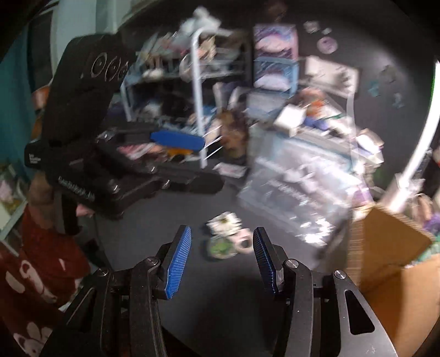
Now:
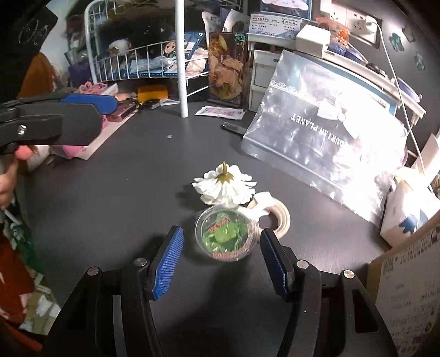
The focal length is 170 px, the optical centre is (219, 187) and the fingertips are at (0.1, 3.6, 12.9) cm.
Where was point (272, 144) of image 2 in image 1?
[256, 199]
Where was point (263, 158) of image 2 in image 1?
[250, 209]
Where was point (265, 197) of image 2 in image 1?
[246, 231]
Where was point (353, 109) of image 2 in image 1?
[312, 173]
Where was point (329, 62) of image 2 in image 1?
[297, 139]
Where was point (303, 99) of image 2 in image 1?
[277, 168]
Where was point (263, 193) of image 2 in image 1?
[245, 228]
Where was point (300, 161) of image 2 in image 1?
[273, 210]
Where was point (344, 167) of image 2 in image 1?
[304, 215]
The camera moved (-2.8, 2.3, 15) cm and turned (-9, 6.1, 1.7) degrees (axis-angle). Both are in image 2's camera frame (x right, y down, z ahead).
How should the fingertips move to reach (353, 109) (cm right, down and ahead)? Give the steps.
Same point in image 1: (312, 173)
Lens distortion: too large to triangulate
Estimated depth ≈ 15.5 cm
Right of the camera ≈ 17.8 cm
Down from the camera ≈ -10.3 cm
Offset = (right, down, depth) − fingertips = (17.8, -10.3, 15.5) − (0.1, 3.6, 12.9) = (17.7, -13.9, 2.6) cm
Between the fingers? no
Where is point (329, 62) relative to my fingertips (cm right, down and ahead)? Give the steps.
Same point in image 1: (297, 139)
Lens distortion: too large to triangulate
Estimated depth ≈ 15.5 cm
Right of the camera ≈ 15.8 cm
Down from the camera ≈ -18.1 cm
Offset = (right, down, depth) − fingertips = (15.8, -18.1, 15.5) − (0.1, 3.6, 12.9) = (15.7, -21.7, 2.6) cm
Between the fingers? no
